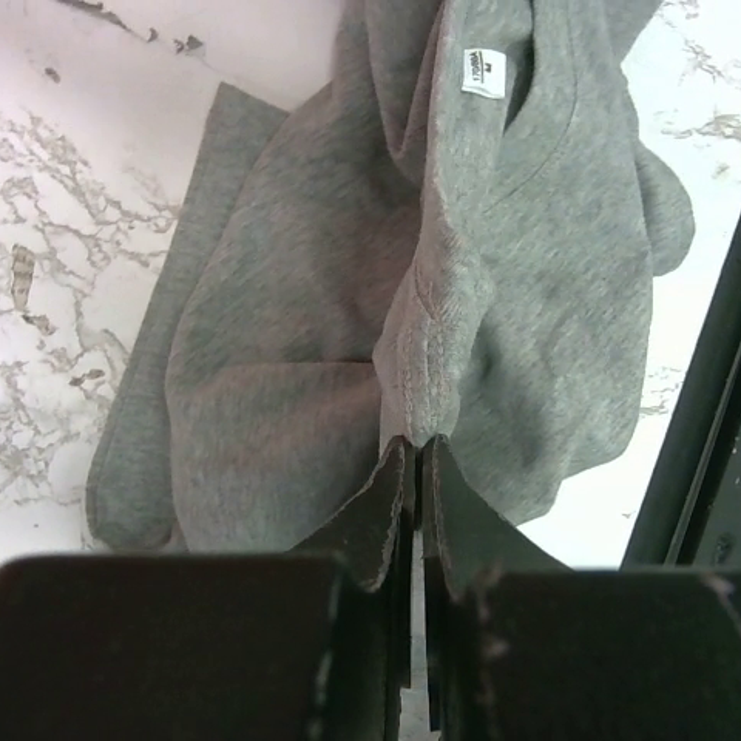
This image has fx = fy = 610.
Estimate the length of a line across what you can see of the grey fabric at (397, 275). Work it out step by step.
Actual span ≈ 18.0 cm
Endpoints: (203, 275), (652, 275)
Apparent span = 652 − 203 = 449 px
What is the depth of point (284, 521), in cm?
22.3
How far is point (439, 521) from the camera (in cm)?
9.1
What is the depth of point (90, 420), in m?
0.257
